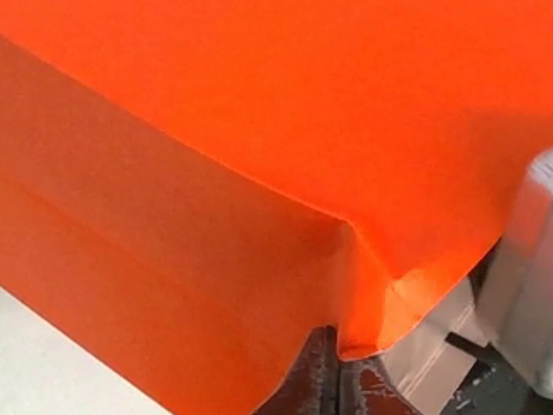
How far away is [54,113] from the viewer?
0.564 ft

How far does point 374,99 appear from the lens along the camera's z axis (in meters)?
0.163

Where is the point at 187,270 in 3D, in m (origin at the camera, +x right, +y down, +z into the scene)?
(-0.019, 0.014, 0.166)

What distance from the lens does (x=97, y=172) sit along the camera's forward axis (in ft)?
0.561

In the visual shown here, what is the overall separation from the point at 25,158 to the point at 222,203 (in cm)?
6.8

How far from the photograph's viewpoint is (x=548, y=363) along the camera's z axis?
0.130m

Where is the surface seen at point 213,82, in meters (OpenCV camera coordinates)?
(-0.013, -0.026, 0.161)

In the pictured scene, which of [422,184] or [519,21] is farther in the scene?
[519,21]

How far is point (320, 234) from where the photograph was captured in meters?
0.132

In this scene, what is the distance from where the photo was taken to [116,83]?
0.528 ft

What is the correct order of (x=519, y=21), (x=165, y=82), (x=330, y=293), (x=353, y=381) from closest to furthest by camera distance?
(x=353, y=381)
(x=330, y=293)
(x=165, y=82)
(x=519, y=21)

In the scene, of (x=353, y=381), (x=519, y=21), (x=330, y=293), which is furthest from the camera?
(x=519, y=21)

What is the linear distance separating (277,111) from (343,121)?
0.014 meters

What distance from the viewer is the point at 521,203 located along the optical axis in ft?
0.451

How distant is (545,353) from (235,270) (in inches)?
2.49

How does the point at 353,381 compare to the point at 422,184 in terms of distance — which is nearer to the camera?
the point at 353,381

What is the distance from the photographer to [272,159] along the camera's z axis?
0.487 ft

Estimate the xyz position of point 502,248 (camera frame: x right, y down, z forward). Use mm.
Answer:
(45, 8, 143)

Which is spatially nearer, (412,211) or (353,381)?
(353,381)

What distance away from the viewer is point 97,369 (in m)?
0.342

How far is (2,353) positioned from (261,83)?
0.702 feet

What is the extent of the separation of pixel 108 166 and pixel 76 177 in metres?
0.015

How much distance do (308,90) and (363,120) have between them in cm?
1.4
